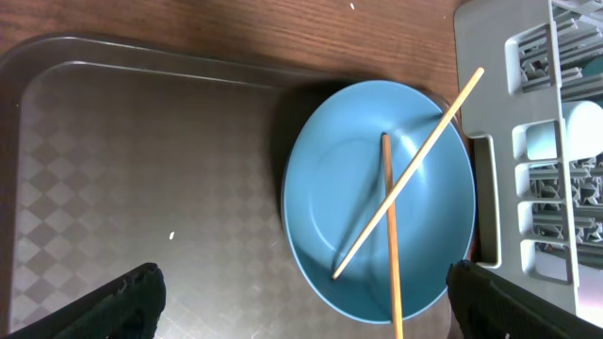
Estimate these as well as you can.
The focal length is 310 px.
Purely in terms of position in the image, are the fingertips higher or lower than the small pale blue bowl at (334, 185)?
In the image, the fingertips appear lower than the small pale blue bowl at (334, 185).
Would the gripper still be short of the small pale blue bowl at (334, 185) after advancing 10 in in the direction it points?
no
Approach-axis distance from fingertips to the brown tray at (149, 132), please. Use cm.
Approximately 14.6 cm.
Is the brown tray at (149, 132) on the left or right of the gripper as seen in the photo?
Going by the photo, left.
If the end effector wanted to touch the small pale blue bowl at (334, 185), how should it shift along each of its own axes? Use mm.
It's 28 mm to the right, 67 mm down and 181 mm forward.
